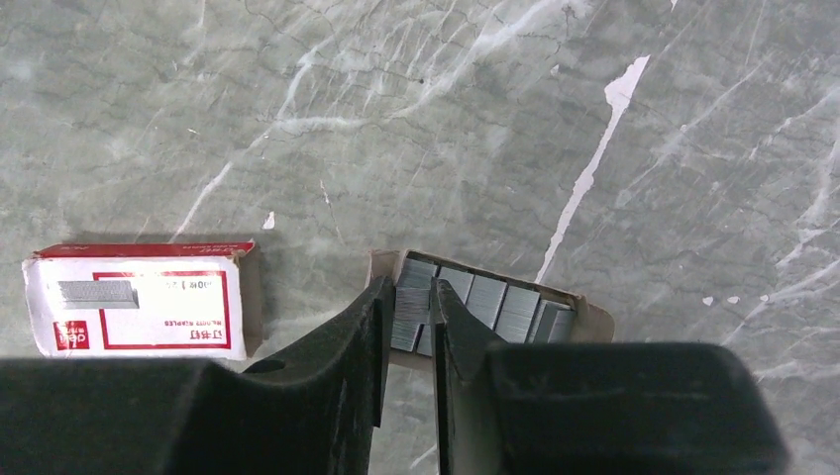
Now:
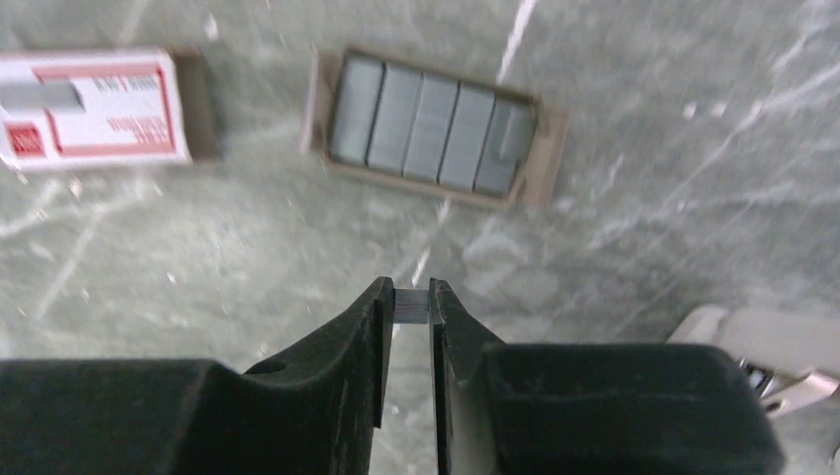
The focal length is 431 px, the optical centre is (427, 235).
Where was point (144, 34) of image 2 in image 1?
[202, 227]
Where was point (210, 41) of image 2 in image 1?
[266, 232]
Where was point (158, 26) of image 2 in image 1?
[217, 219]
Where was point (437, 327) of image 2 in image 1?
on the gripper
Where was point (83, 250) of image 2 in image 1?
hidden
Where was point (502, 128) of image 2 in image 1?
[544, 317]
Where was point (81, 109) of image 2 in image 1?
[136, 307]
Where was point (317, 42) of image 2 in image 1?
[372, 236]
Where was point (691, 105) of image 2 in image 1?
[709, 295]
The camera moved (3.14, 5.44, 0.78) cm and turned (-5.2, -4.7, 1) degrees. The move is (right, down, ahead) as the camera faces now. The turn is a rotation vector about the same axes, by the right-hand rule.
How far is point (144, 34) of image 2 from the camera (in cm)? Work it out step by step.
Same point in image 1: (202, 227)
Lens distortion: small
Corrected for the turn = (202, 227) rotated by (5.2, 4.7, -1) degrees = (244, 192)
Shift in y = 192 - 34 = 158 px
Pixels from centre = 192 - 235 = -43 px
Depth = (focal length × move down - pixels from centre × move ahead) / shift = (431 × 5.44 - (-43) × 0.78) / 158 = (2344.64 - (-33.54)) / 158 = 2378.18 / 158 = 15.1 cm
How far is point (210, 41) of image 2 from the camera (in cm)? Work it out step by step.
Same point in image 1: (266, 232)
Lens distortion: small
Corrected for the turn = (266, 232) rotated by (5.2, 4.7, -1) degrees = (304, 196)
Shift in y = 196 - 41 = 155 px
Pixels from centre = 196 - 235 = -39 px
Depth = (focal length × move down - pixels from centre × move ahead) / shift = (431 × 5.44 - (-39) × 0.78) / 155 = (2344.64 - (-30.42)) / 155 = 2375.06 / 155 = 15.3 cm
